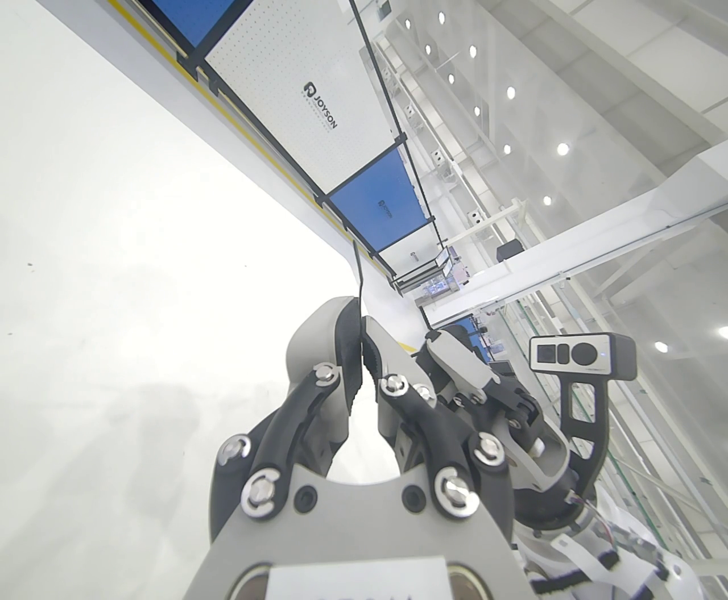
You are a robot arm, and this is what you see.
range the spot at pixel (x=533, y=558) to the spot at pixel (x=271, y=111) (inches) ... 100.0
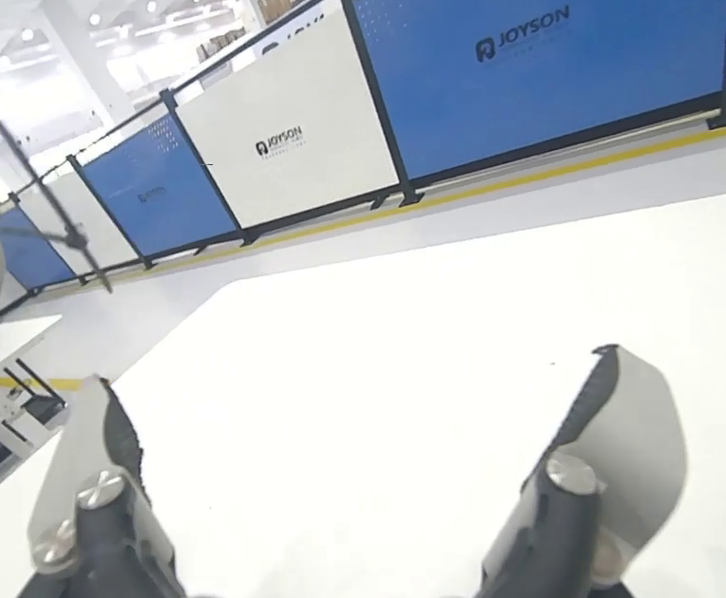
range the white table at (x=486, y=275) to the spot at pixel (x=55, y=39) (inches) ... 254.6
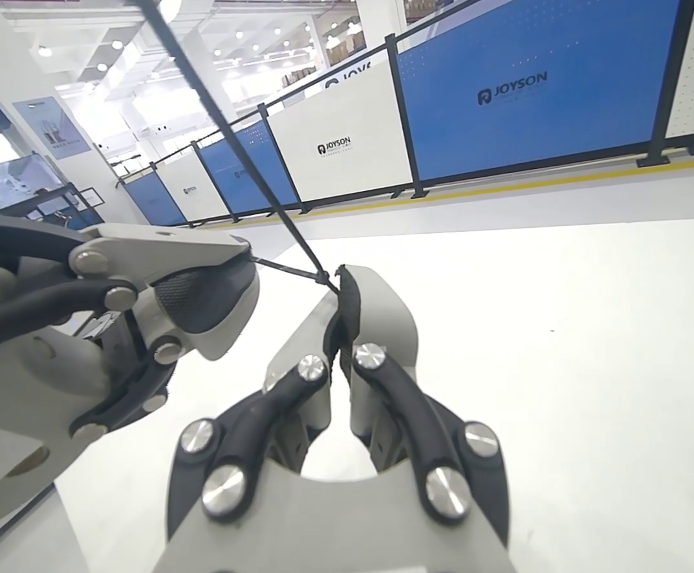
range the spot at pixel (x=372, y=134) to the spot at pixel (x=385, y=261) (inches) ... 89.8
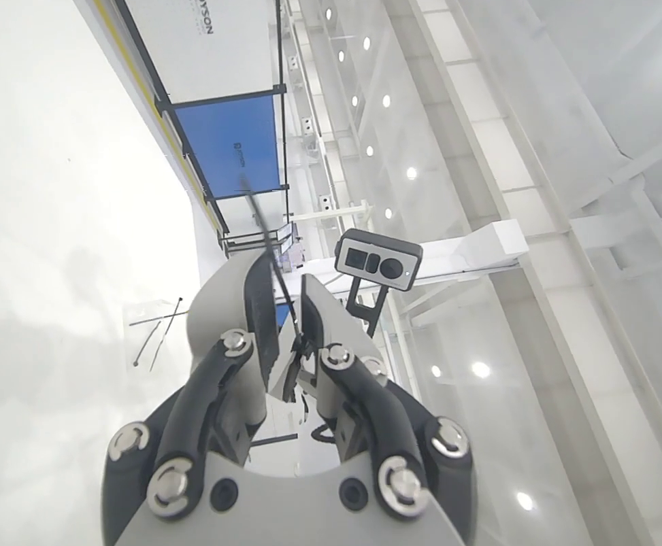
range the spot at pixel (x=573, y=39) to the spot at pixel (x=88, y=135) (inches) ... 232.7
